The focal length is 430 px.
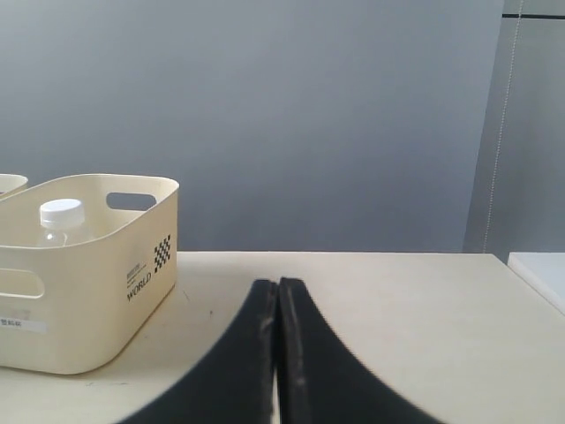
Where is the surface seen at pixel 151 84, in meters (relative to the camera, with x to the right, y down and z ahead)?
(-0.270, -0.227, 0.908)

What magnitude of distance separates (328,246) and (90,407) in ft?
2.24

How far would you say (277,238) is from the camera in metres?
1.01

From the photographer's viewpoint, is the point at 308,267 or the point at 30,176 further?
the point at 30,176

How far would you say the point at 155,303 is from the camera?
53.7cm

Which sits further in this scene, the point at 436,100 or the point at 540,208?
the point at 540,208

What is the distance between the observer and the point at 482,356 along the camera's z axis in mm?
466

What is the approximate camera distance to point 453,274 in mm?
642

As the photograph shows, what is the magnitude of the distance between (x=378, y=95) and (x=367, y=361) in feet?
1.94

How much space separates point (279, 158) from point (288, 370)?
2.868 ft

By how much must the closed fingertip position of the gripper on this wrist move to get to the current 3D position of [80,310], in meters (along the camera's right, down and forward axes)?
(-0.184, 0.076, 0.285)

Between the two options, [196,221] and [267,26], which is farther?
[196,221]

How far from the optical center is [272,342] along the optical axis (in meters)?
0.09

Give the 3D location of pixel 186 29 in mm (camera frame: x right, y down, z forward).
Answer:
(-188, -326, 872)

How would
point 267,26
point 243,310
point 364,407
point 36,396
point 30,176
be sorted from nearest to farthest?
point 364,407
point 243,310
point 36,396
point 267,26
point 30,176

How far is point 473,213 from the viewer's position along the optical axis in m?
1.02

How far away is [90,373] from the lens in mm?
435

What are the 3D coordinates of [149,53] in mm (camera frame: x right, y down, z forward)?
(-267, -284, 889)

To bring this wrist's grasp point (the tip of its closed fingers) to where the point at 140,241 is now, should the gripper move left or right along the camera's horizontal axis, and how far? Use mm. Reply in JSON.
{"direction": "left", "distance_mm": 150}

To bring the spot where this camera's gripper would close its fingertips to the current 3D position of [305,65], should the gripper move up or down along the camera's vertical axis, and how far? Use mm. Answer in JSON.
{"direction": "up", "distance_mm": 291}

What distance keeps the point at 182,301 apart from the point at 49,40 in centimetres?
65.2

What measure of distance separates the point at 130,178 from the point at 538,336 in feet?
1.80

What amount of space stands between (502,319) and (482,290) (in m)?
0.07

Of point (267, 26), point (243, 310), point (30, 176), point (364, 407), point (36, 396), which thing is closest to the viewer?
point (364, 407)

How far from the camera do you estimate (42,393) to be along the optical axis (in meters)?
0.41

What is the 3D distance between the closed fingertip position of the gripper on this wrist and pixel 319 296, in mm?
472

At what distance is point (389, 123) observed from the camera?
916 mm
